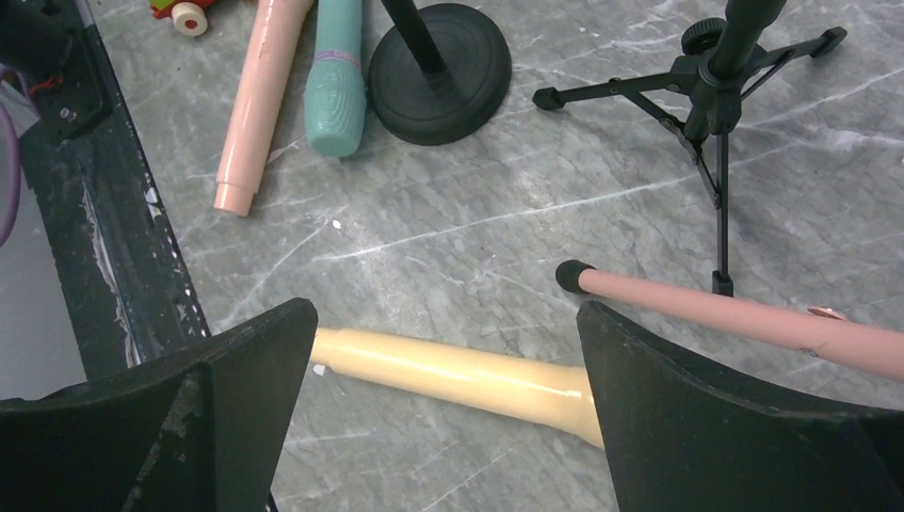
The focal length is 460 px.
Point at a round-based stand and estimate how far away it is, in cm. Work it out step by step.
Position in the image: (437, 82)
Edges: (368, 68), (510, 80)
Span in pixels = sqrt((510 - 368)^2 + (80 - 68)^2) = 143 px
Real span ≈ 10.9 cm
Depth = focal length * real span / span in pixels = 460 * 10.9 / 143 = 35.1 cm
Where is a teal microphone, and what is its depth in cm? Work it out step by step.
Position in the image: (334, 91)
Edges: (308, 78), (362, 78)
Span in pixels = 362 - 308 = 54 px
Real span ≈ 3.8 cm
Depth = focal length * real span / span in pixels = 460 * 3.8 / 54 = 32.4 cm
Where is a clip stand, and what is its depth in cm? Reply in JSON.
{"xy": [723, 59], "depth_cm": 19.8}
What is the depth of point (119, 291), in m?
0.39
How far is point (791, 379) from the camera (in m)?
0.25
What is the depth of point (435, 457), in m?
0.30
